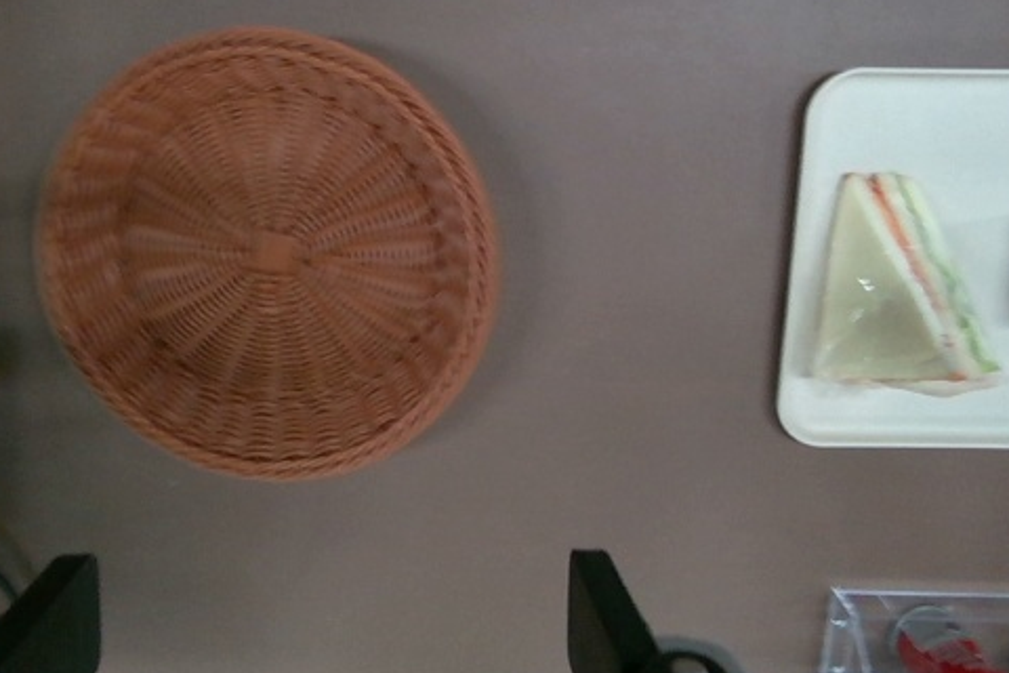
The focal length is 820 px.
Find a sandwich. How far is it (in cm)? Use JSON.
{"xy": [904, 284], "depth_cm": 55.9}
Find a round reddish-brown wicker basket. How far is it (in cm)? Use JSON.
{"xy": [270, 253], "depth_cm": 56.0}
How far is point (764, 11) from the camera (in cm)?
52.9
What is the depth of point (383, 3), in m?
0.534
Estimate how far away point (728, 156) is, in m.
0.549
